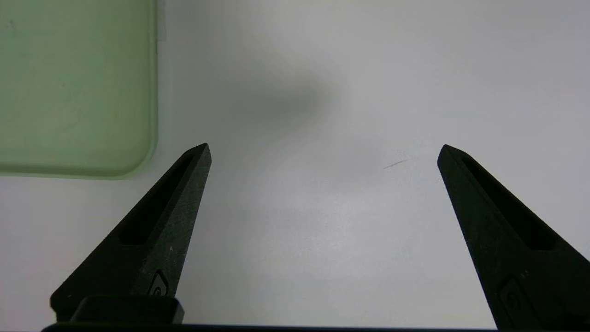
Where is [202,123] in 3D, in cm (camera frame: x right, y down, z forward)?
(-7.7, -3.6, 24.4)

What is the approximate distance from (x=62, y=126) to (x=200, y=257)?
154mm

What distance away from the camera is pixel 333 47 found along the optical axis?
0.792 ft

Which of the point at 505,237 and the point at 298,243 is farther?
the point at 298,243

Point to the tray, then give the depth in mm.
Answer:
[78, 92], 234 mm

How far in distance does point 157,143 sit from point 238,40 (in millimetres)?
106

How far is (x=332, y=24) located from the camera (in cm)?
23.9

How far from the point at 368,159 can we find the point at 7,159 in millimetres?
293

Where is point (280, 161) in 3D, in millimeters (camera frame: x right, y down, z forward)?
(-14, -5, 252)

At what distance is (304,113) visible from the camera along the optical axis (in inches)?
9.74

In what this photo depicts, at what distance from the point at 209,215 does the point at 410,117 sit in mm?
190

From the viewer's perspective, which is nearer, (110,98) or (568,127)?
(110,98)

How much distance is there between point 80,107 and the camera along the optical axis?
0.772 feet

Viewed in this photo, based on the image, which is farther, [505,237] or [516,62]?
[516,62]

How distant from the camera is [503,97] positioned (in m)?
0.26

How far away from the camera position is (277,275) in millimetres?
266

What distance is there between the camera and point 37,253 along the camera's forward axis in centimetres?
25.1

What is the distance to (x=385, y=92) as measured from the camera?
0.815ft
